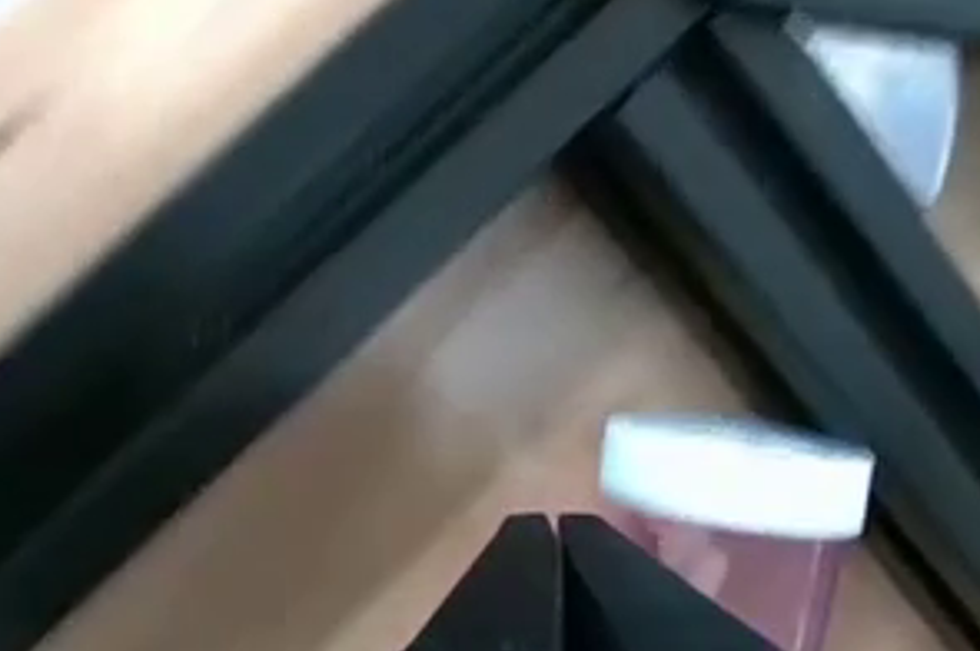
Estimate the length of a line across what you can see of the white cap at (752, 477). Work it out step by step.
Real size ≈ 2.7 cm
Edge pixels: (601, 452), (866, 496)
Apparent size = √((866 - 601)² + (496 - 452)²) = 269 px
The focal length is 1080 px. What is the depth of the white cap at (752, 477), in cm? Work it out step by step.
Depth = focal length · real size / apparent size = 1080 · 2.7 / 269 = 10.8 cm
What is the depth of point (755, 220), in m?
0.10
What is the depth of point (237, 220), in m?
0.09
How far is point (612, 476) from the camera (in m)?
0.12
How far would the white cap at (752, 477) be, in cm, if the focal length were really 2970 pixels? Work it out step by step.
Depth = focal length · real size / apparent size = 2970 · 2.7 / 269 = 29.8 cm
